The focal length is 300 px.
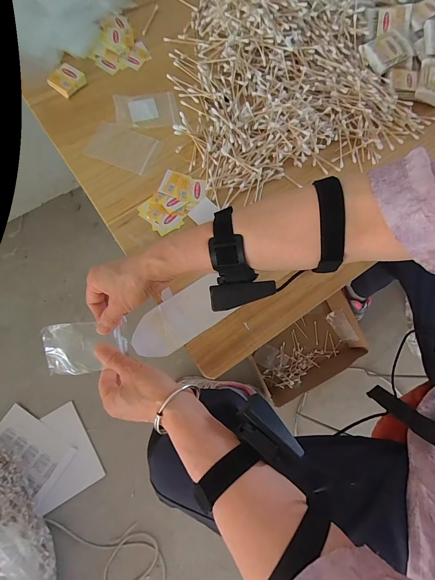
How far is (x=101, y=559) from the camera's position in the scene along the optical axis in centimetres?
74.5

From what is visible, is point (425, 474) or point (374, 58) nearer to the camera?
point (425, 474)

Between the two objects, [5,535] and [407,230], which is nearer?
[407,230]

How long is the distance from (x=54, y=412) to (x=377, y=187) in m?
0.916

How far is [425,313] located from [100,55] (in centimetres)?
67.0

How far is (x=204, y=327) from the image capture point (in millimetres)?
406

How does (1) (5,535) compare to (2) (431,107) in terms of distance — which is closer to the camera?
(2) (431,107)

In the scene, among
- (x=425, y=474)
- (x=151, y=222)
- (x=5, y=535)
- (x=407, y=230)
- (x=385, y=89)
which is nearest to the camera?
(x=407, y=230)

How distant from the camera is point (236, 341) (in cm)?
40.3

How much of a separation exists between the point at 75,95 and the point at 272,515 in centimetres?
61.6

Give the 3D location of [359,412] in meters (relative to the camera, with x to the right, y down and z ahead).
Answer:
(0.390, 0.337, 0.818)

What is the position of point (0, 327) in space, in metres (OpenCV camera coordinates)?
(-0.644, 0.111, 0.889)

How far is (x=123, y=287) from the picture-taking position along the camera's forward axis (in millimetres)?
333

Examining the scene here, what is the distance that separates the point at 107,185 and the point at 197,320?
0.245m

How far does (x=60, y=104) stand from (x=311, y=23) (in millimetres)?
423

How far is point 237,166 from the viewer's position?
45.4 cm

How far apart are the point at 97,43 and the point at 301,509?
701 mm

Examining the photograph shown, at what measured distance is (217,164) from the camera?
46.4 centimetres

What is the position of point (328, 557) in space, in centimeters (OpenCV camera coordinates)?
(8.1, 19.6, 21.9)

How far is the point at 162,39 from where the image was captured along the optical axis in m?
0.515

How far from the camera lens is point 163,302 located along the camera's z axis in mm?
406

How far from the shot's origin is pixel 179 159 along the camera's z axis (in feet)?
1.525

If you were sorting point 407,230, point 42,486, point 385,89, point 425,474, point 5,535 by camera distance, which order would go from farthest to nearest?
point 42,486 → point 5,535 → point 385,89 → point 425,474 → point 407,230
